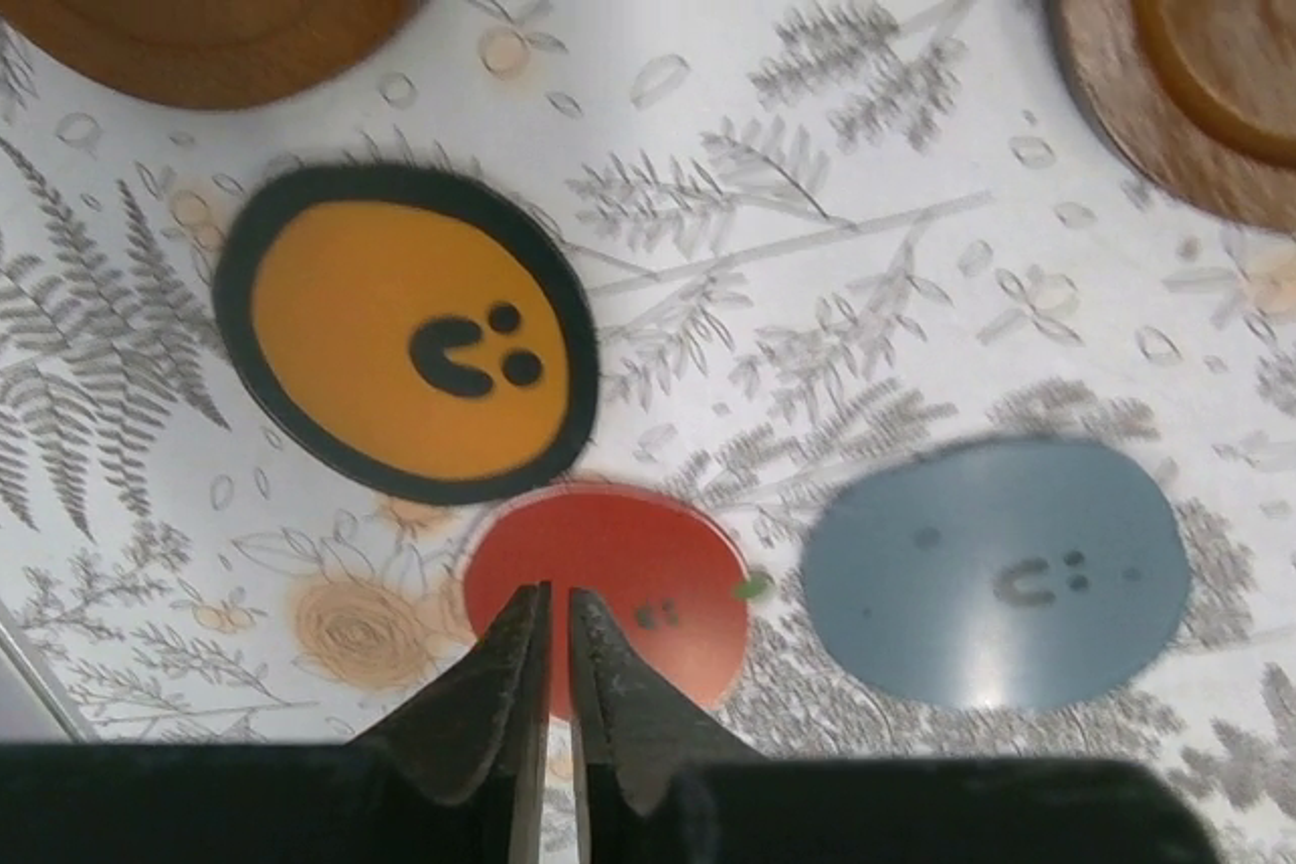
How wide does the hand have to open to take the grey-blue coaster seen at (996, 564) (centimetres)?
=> 8.7 centimetres or so.
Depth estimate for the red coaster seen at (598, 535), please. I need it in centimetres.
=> Roughly 22.0 centimetres.
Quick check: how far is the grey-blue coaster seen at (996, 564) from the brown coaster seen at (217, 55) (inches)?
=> Close to 7.8 inches.
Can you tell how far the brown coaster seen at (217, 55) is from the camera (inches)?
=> About 6.3 inches.
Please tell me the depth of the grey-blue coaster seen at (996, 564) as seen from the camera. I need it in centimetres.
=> That's 20.6 centimetres.
